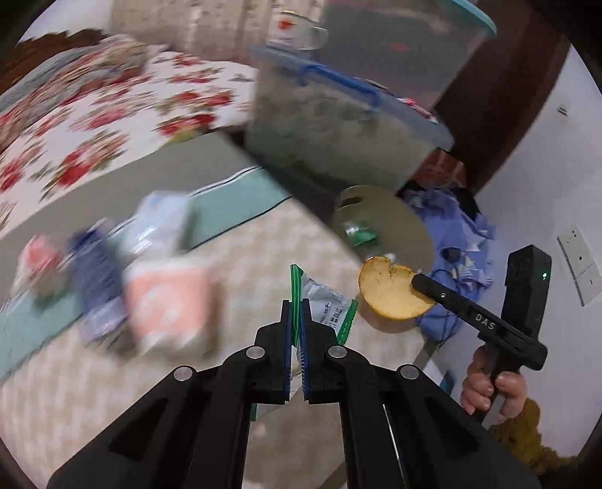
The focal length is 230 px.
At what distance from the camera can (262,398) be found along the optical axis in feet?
0.208

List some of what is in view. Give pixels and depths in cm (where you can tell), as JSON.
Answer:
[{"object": "floral bed", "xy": [94, 124]}, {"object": "checked tablecloth", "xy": [245, 256], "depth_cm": 25.8}]

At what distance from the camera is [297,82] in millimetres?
366

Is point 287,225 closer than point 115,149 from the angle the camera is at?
Yes

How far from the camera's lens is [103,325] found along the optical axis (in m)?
0.123

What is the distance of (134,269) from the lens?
0.163m

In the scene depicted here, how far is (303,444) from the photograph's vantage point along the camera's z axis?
0.507 feet

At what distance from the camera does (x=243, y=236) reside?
0.275 meters

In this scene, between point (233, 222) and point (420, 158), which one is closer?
point (233, 222)

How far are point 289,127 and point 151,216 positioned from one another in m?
0.365

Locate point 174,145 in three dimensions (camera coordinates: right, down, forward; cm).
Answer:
(-22.3, -19.9, 35.2)

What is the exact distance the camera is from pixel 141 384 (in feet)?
0.475

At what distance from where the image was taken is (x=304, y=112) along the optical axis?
410 millimetres

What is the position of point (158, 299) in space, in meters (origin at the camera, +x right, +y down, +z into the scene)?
(-0.105, 0.037, 0.154)

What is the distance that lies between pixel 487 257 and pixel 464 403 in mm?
714

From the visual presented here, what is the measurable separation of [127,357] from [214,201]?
22.2cm

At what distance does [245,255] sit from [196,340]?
126mm

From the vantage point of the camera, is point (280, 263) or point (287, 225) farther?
point (287, 225)
